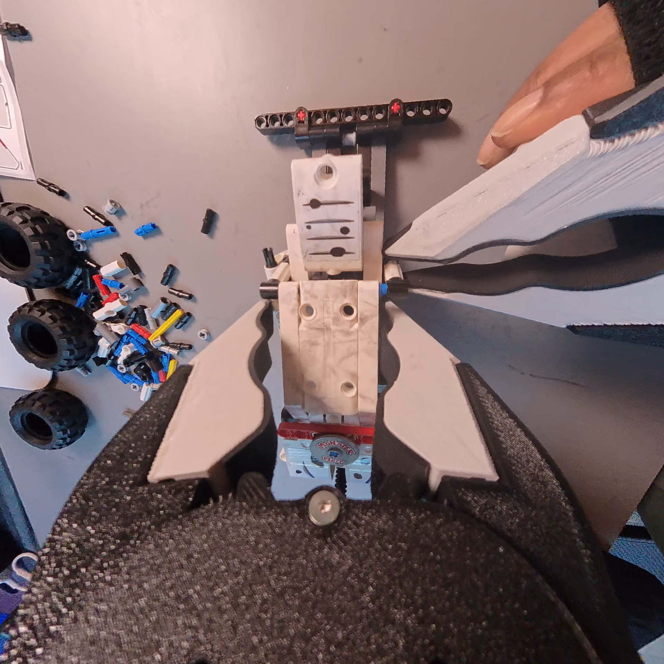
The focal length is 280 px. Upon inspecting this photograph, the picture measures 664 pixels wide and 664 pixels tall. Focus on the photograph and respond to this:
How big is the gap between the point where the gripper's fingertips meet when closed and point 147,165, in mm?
153

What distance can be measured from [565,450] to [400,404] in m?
0.208

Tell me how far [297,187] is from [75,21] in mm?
193

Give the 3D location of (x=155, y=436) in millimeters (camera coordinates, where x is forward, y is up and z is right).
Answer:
(69, -26, -44)

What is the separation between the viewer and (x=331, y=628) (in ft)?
0.128

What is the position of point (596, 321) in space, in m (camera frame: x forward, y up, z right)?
(0.095, 0.003, 0.090)

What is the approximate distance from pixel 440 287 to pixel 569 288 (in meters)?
0.039

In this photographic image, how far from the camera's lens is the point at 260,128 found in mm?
154

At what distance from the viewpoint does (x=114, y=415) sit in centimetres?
25.4

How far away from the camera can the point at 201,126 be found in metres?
0.167

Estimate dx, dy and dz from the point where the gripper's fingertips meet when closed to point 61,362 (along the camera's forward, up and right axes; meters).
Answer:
(0.056, -0.037, -0.203)

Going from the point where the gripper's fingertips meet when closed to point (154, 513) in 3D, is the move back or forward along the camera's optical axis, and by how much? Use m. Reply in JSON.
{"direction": "back", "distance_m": 0.098}

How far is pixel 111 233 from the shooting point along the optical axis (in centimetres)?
19.8

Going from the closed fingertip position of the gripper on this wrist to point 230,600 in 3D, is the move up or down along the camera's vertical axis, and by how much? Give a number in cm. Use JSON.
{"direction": "down", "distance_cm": 5.4}

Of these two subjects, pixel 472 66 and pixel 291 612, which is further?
pixel 472 66

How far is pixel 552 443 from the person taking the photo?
0.670 ft

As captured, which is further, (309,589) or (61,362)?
(61,362)

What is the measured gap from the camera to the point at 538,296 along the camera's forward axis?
0.094 metres

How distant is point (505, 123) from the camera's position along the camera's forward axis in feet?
0.291

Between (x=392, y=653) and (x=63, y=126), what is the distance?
0.286 m

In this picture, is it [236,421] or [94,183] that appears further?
[94,183]

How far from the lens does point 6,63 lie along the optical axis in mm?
168

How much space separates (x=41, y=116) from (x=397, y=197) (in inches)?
9.08

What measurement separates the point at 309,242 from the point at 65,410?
27.4 cm

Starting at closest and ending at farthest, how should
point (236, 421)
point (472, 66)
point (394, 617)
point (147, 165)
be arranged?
point (394, 617), point (236, 421), point (472, 66), point (147, 165)

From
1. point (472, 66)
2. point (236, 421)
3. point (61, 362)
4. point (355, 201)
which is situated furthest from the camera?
point (61, 362)

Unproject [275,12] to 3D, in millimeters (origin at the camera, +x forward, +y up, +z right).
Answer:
(145, 166, -30)
